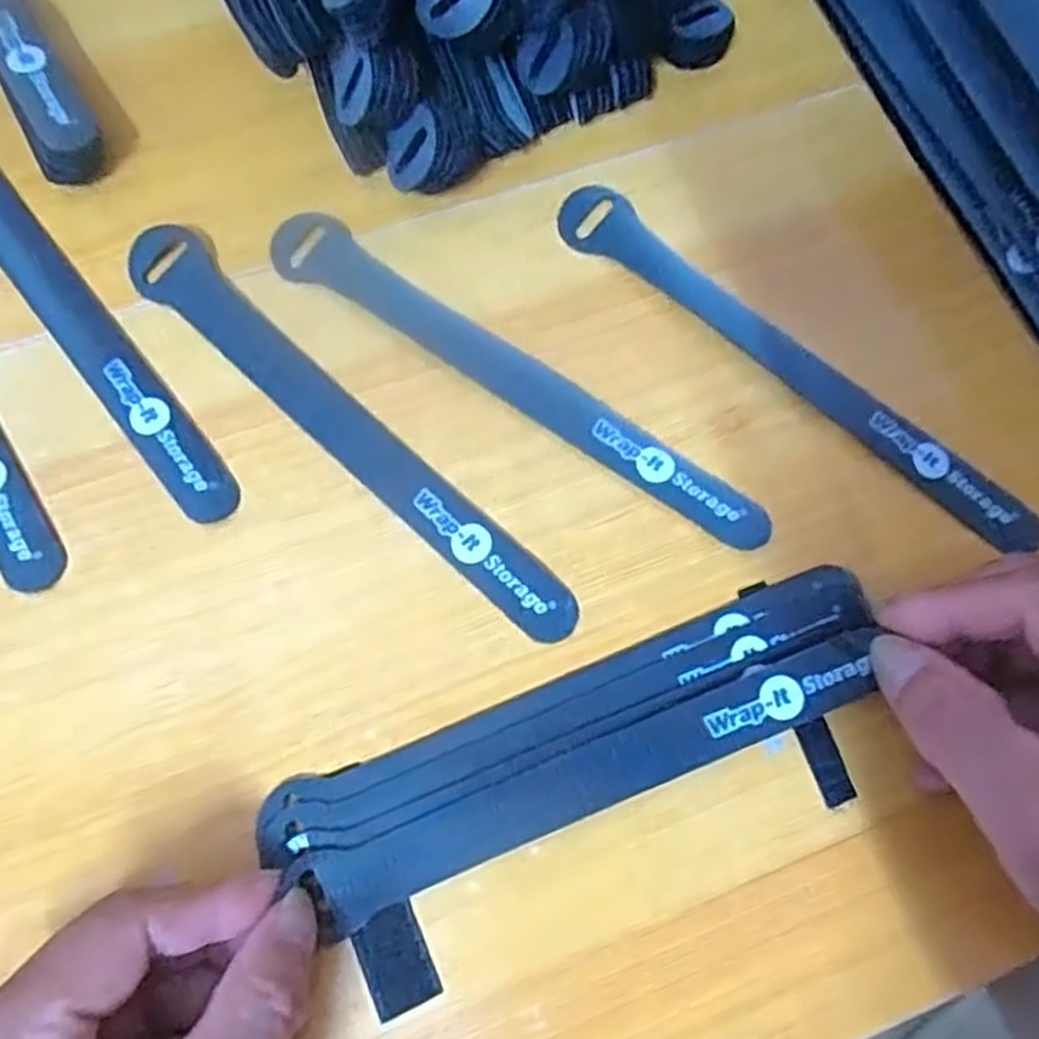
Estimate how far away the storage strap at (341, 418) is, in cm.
28.7
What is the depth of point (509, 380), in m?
0.289
